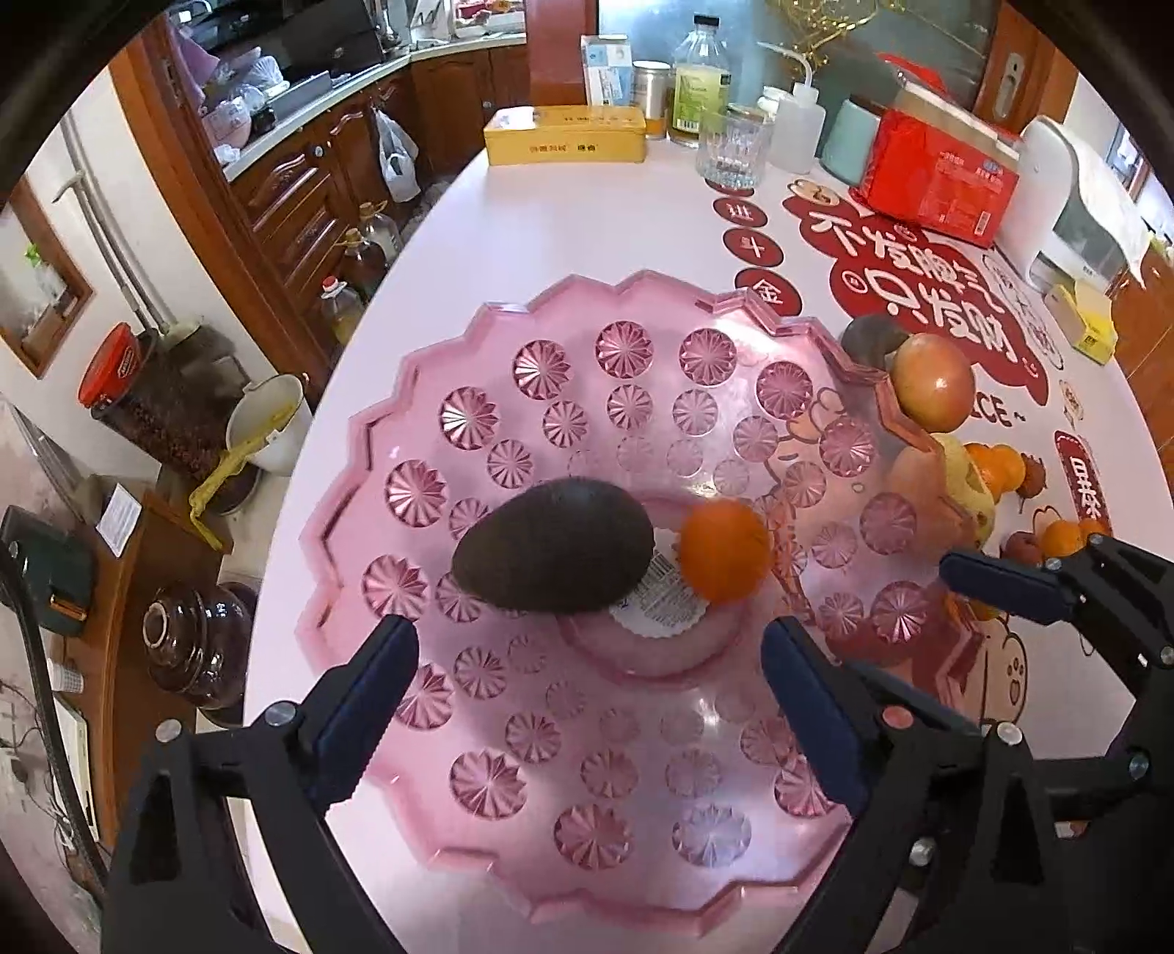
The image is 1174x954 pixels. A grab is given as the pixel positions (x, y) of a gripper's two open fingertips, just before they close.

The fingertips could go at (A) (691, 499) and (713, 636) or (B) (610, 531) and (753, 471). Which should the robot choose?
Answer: A

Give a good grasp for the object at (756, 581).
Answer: [[705, 483], [719, 654]]

